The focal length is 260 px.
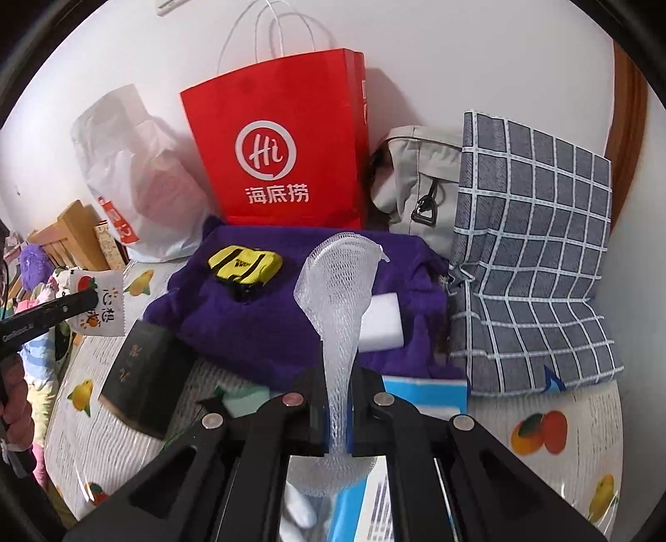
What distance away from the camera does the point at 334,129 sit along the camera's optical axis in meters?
0.256

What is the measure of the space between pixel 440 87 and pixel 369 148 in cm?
15.5

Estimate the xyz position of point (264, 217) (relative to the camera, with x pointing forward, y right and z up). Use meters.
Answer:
(0.370, -0.113, 0.101)

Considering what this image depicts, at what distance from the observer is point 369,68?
0.913 feet

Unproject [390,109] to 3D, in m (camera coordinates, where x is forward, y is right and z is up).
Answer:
(0.322, 0.080, 0.268)

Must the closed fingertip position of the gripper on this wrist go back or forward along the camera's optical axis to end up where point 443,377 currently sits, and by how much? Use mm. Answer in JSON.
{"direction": "forward", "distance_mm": 72}

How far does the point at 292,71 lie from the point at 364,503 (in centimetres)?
39.8

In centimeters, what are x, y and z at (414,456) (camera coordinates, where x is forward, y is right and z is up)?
(5.0, 1.8, -4.1)

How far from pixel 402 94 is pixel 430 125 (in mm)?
65

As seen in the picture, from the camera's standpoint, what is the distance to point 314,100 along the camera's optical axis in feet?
0.760

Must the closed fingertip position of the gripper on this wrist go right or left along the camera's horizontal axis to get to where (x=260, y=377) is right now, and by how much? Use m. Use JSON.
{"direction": "left", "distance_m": 0.080}

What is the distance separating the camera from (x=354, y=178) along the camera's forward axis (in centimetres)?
30.2

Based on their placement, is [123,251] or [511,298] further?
[123,251]

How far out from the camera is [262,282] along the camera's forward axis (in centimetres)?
31.8

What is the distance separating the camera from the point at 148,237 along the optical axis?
0.333 metres

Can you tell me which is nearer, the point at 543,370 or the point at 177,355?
the point at 543,370

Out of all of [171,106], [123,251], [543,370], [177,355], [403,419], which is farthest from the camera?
[123,251]

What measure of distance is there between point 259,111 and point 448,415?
363 mm

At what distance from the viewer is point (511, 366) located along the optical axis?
0.683 ft

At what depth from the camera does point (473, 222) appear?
23.4cm

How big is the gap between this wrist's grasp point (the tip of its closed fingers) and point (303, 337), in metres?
0.159

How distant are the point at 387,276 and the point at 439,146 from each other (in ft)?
0.573

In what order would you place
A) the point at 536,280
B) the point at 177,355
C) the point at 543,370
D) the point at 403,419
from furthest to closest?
1. the point at 536,280
2. the point at 177,355
3. the point at 543,370
4. the point at 403,419

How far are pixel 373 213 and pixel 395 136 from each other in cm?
13.2

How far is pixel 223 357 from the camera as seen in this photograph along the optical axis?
9.45 inches

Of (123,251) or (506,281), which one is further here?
(123,251)

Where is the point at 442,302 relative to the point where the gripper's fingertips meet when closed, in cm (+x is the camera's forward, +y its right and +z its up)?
(11.4, 10.3, 1.8)
